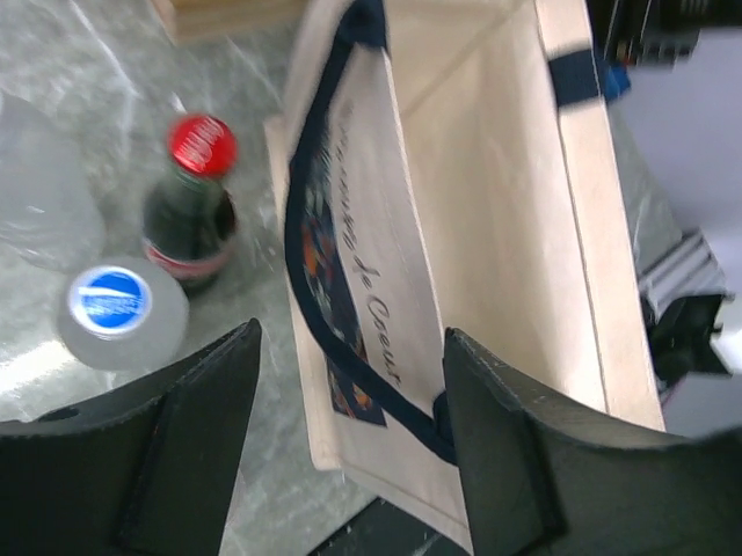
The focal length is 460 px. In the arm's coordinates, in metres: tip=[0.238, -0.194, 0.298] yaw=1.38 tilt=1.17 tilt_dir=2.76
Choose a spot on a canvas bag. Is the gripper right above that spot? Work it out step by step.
Canvas bag: pixel (452, 199)
Spot straight below the gripper: (231, 370)
Error right in the picture ≈ 0.169 m
Error up in the picture ≈ 0.156 m
Picture right, in the arm's axes = (cos(yaw), sin(yaw)) = (cos(1.38), sin(1.38)) = (0.190, 0.982)
Picture up, in the arm's axes = (-sin(yaw), cos(yaw)) = (-0.982, 0.190)
Move = error right * picture right + error up * picture up = 0.169 * (0.190, 0.982) + 0.156 * (-0.982, 0.190) = (-0.121, 0.196) m
New position = tip + move = (0.238, -0.194) + (-0.121, 0.196) = (0.117, 0.002) m
Length of the move = sqrt((-0.121)^2 + 0.196^2) = 0.230 m
Lined up (within 0.02 m)? 0.230 >= 0.02, so no
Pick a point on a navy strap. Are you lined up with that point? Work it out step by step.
Navy strap: pixel (364, 22)
Spot straight below the gripper: (231, 370)
Error right in the picture ≈ 0.012 m
Error up in the picture ≈ 0.152 m
Picture right, in the arm's axes = (cos(yaw), sin(yaw)) = (cos(1.38), sin(1.38)) = (0.190, 0.982)
Picture up, in the arm's axes = (-sin(yaw), cos(yaw)) = (-0.982, 0.190)
Move = error right * picture right + error up * picture up = 0.012 * (0.190, 0.982) + 0.152 * (-0.982, 0.190) = (-0.147, 0.041) m
New position = tip + move = (0.238, -0.194) + (-0.147, 0.041) = (0.091, -0.153) m
Length of the move = sqrt((-0.147)^2 + 0.041^2) = 0.153 m
Lined up (within 0.02 m)? 0.153 >= 0.02, so no
